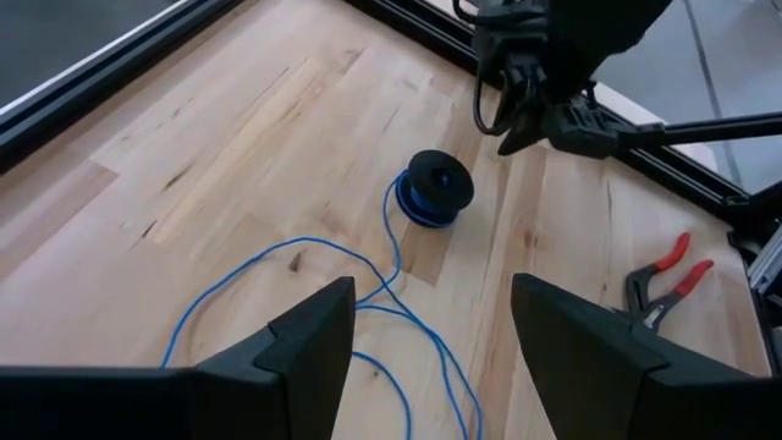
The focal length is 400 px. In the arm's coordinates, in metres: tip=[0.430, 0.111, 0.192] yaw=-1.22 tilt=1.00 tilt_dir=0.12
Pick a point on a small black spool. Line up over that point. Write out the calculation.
Small black spool: at (435, 190)
Spot straight below the gripper: (310, 412)
Error right in the picture ≈ 0.085 m
Error up in the picture ≈ 0.182 m
Picture right, in the arm's axes = (cos(yaw), sin(yaw)) = (cos(-1.22), sin(-1.22)) = (0.344, -0.939)
Picture up, in the arm's axes = (-sin(yaw), cos(yaw)) = (0.939, 0.344)
Move = error right × picture right + error up × picture up = 0.085 × (0.344, -0.939) + 0.182 × (0.939, 0.344) = (0.200, -0.017) m
Goal = tip + move = (0.430, 0.111) + (0.200, -0.017) = (0.630, 0.094) m
Length of the move = √(0.200² + (-0.017)²) = 0.201 m
Lined up to begin with (within 0.02 m)? 0.201 ≥ 0.02, so no
